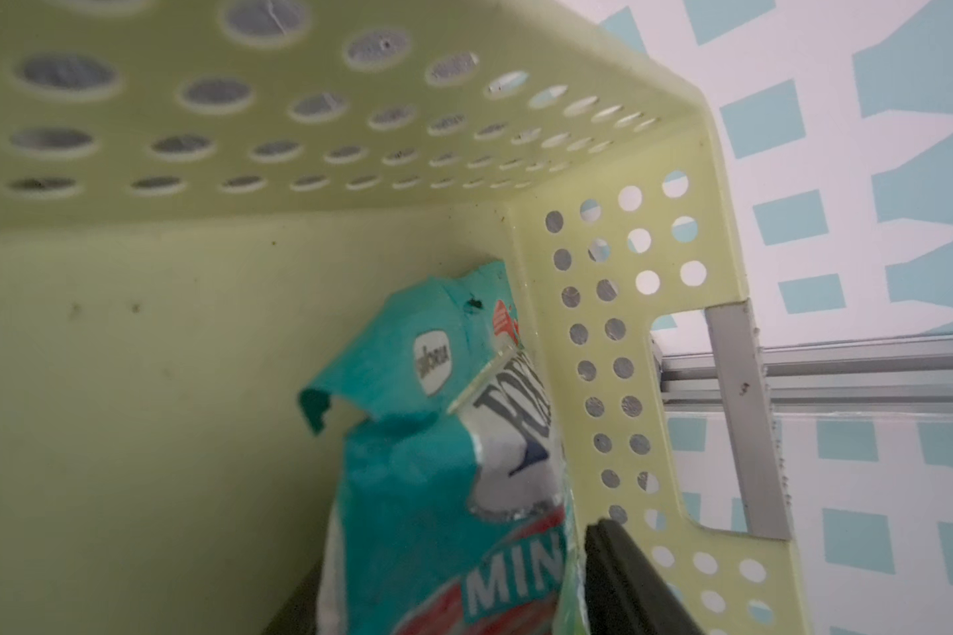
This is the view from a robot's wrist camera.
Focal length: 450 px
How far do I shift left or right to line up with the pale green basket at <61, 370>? left: 7.2 centimetres
